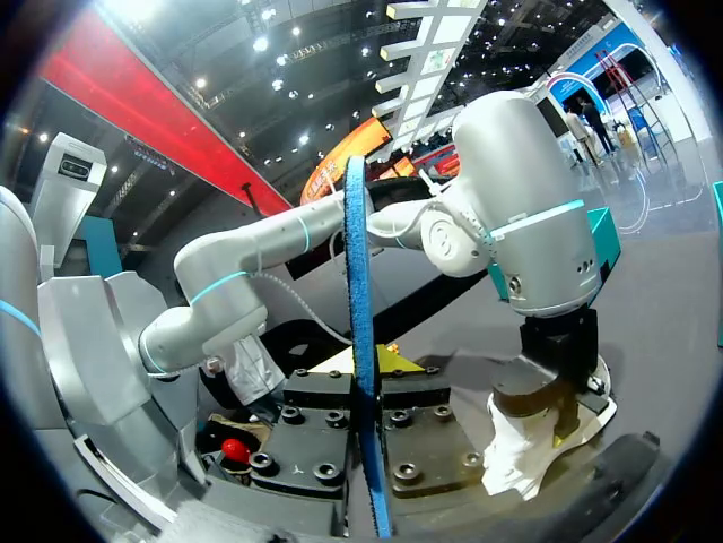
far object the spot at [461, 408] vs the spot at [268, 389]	The spot at [268, 389]
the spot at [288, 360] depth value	2.55 m
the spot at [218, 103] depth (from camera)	3.64 m
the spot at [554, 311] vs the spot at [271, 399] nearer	The spot at [554, 311]
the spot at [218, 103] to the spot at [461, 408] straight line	6.01 m
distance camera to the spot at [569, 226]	0.13 m
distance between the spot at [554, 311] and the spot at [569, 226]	0.06 m
